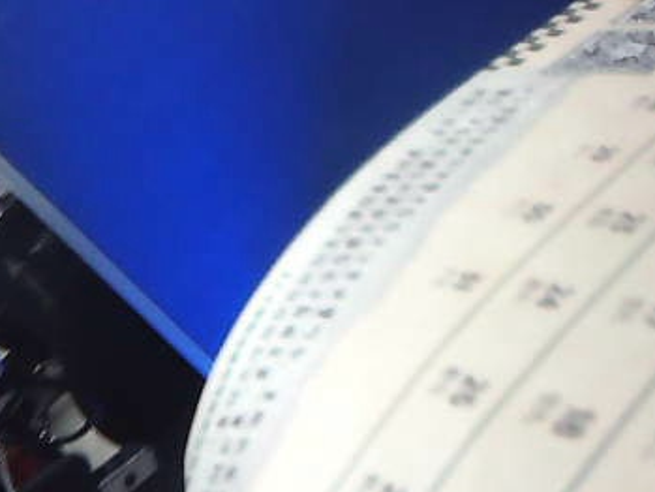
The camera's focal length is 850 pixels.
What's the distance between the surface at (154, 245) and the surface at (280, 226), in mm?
78 millimetres.

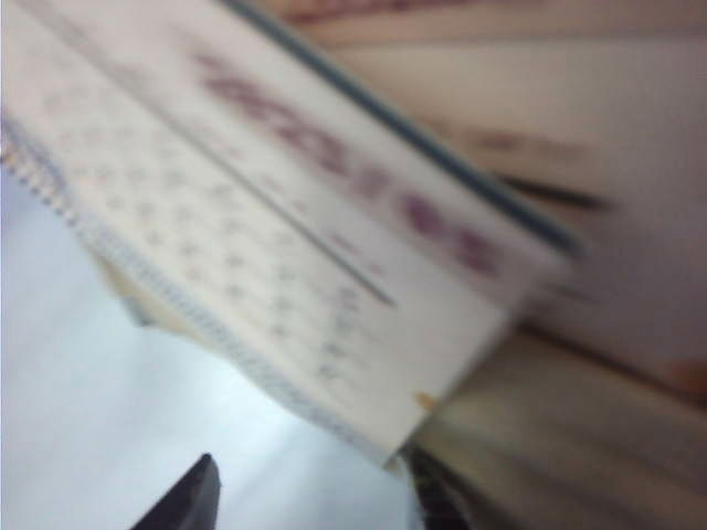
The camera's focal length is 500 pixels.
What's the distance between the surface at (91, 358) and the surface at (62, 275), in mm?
59 millimetres.

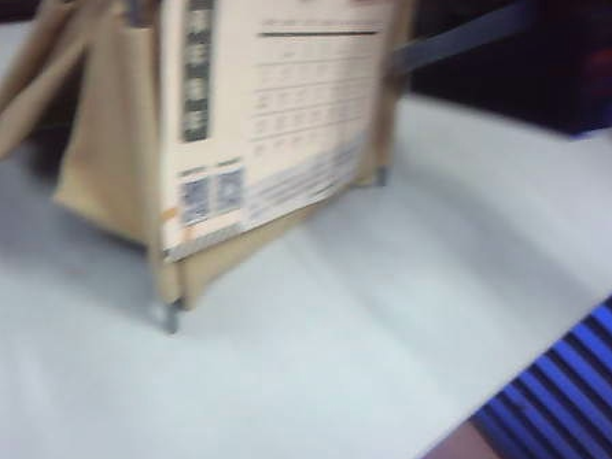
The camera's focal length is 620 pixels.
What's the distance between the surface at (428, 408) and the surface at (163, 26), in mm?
202 millimetres.

